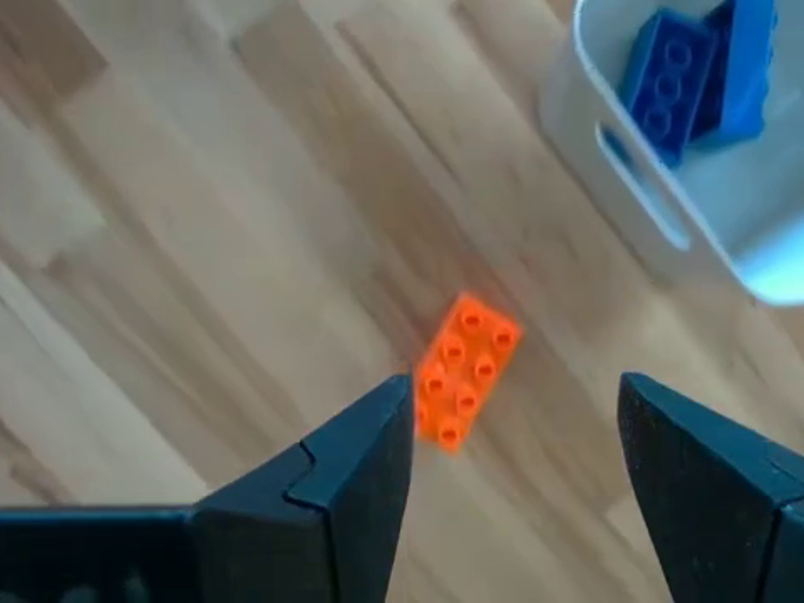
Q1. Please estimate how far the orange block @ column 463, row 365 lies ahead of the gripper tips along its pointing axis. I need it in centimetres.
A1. Looks like 11.9 centimetres.

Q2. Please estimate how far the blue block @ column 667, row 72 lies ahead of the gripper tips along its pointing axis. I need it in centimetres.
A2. Looks like 17.5 centimetres.

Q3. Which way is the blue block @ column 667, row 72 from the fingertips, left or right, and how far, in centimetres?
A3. For the blue block @ column 667, row 72: 7.9 centimetres right.

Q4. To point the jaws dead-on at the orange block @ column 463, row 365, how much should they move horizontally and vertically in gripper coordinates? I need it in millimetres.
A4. The gripper should go 14 millimetres left and 54 millimetres down.

